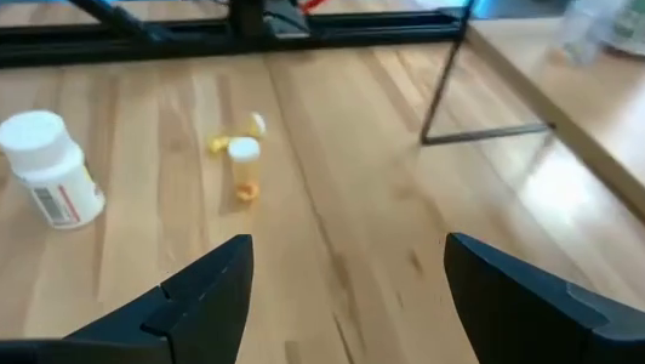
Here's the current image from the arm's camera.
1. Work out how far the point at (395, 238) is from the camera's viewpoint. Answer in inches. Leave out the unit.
14.3
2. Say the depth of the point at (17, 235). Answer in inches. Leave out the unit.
13.2
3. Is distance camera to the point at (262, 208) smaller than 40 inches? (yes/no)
Yes.
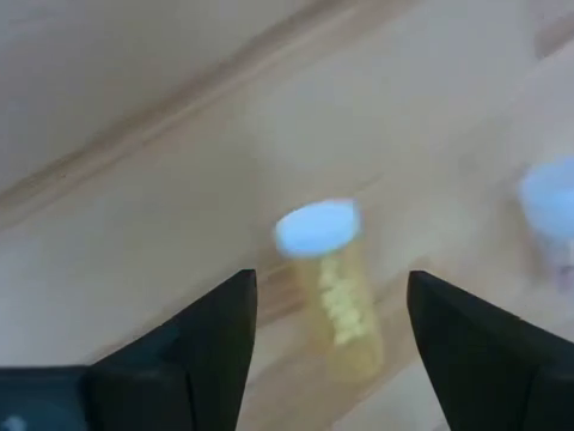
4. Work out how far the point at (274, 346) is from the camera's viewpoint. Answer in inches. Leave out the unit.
5.8
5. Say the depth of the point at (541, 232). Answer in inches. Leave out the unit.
6.3
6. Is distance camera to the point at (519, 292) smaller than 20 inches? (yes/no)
Yes.
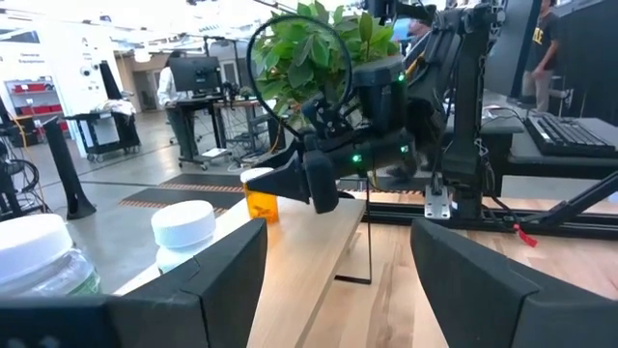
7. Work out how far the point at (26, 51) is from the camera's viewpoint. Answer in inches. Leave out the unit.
181.8
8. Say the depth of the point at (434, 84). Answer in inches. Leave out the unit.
17.2
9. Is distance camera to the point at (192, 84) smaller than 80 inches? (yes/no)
No.
